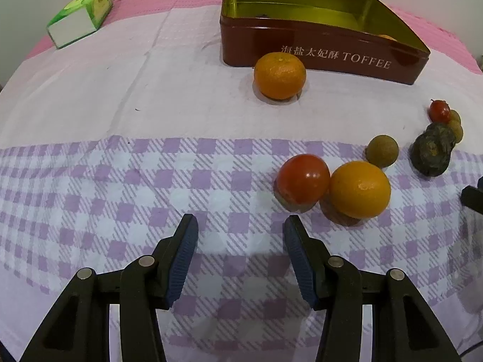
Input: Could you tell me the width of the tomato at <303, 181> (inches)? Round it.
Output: Roughly 1 inch.
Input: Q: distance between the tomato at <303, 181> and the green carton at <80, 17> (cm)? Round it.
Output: My estimate is 40 centimetres.
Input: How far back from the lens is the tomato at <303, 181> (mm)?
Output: Approximately 107 millimetres.
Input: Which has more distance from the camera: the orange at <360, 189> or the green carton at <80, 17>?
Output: The green carton sits farther back.
